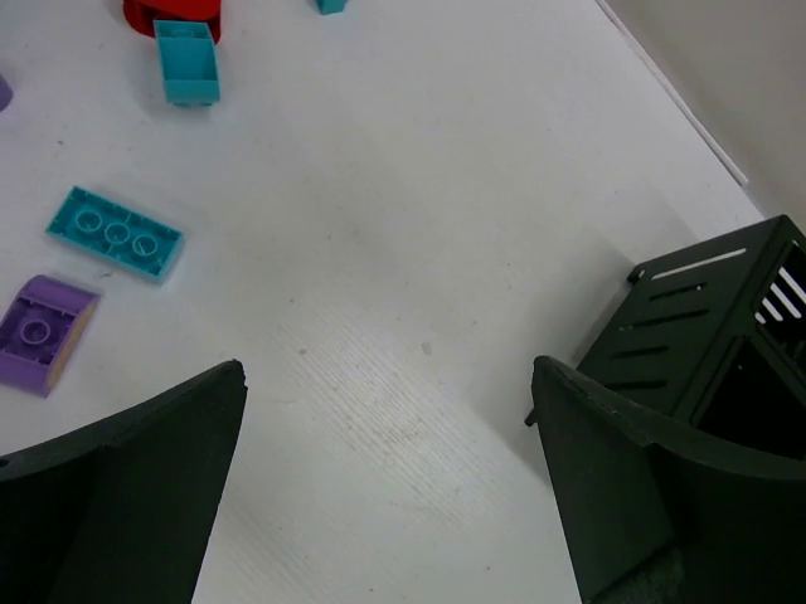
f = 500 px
What's the distance from my viewpoint to the purple lego at <45, 320>?
Its depth is about 26.5 centimeters.
I need to center on the purple lego at <45, 320>. Shift left or right?
Left for the purple lego at <45, 320>.
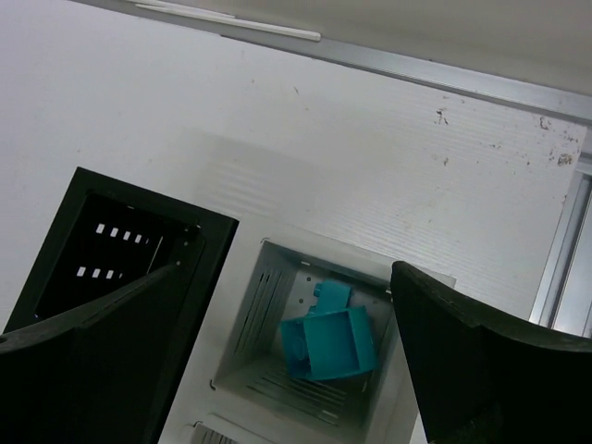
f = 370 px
What's the distance from my viewpoint to the white container at <237, 392>?
Its depth is about 17.2 centimeters.
I need to center on the white container at <237, 392>. Shift left or right?
Left for the white container at <237, 392>.
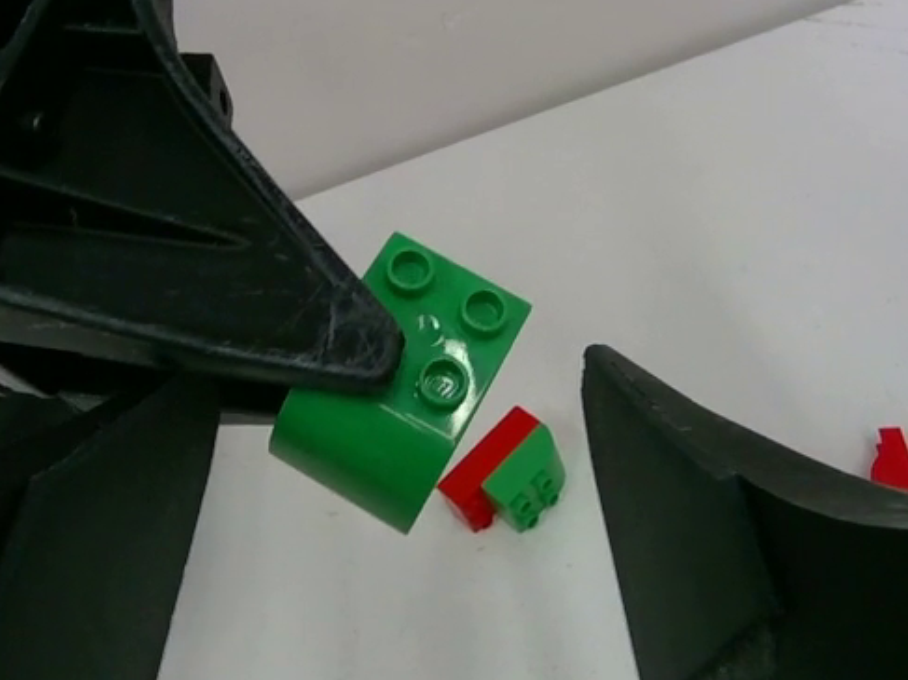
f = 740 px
What's the distance from my viewpoint to the tiny green lego at <379, 449>?
Its depth is about 12.5 centimeters.
